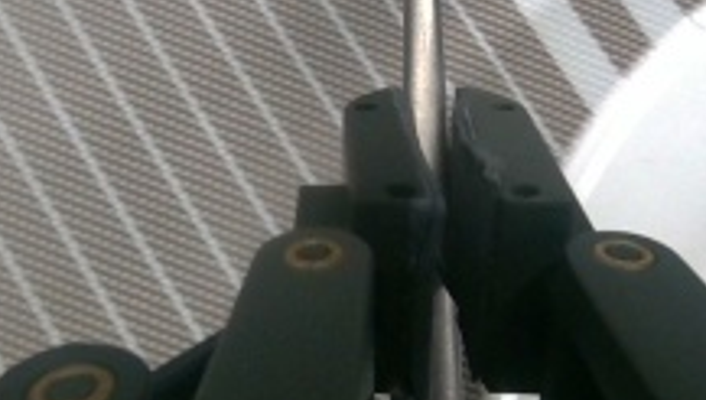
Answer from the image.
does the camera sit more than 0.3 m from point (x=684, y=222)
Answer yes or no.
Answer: no
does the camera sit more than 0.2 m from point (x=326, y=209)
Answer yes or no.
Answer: no
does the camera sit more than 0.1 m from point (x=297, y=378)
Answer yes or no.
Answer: no
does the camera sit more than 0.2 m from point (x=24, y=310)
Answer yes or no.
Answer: no
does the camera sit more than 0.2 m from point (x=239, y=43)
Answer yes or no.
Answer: no
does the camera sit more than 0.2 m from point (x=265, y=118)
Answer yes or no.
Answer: no
